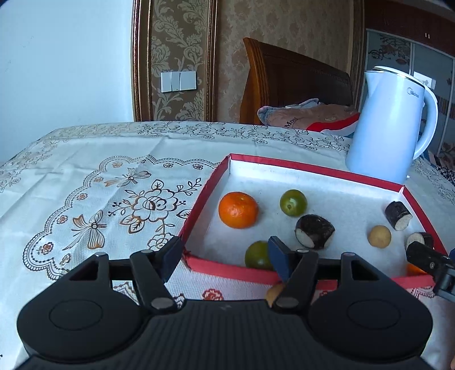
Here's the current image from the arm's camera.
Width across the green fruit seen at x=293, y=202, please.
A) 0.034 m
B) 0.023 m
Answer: A) 0.034 m
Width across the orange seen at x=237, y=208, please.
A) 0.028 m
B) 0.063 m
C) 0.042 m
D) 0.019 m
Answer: C) 0.042 m
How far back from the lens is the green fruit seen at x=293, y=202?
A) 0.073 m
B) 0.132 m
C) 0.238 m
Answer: C) 0.238 m
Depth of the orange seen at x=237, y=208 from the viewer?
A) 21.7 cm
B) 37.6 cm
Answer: A) 21.7 cm
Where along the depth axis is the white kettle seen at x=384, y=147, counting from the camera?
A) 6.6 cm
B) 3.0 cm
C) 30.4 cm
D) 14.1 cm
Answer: C) 30.4 cm
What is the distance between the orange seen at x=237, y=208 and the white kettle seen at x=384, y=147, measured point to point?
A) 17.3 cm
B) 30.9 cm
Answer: B) 30.9 cm
